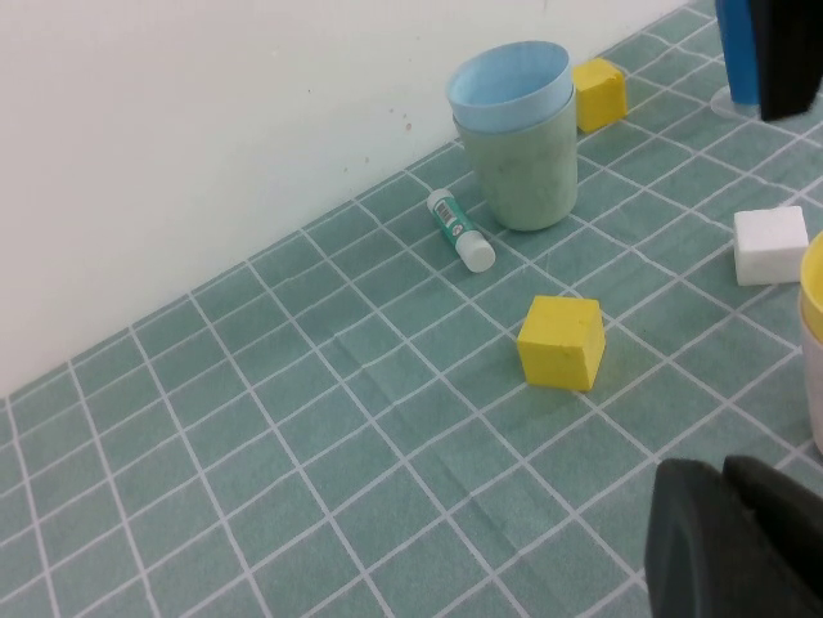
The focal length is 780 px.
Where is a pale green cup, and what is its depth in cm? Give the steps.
Location: (521, 174)
Endpoints: (478, 179), (576, 156)
Span in the image = sqrt((576 - 478)^2 + (179 - 156)^2) = 101 px
True span: about 6.3 cm
Distance from the camera = focal length * true span / span in the image = 780 * 6.3 / 101 = 48.7 cm
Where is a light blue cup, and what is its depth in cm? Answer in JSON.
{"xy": [509, 85], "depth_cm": 49.9}
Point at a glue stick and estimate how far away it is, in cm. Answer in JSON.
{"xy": [461, 231], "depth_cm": 51.6}
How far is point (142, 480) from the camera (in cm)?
45.8
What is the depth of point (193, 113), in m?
0.525
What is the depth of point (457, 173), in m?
0.604
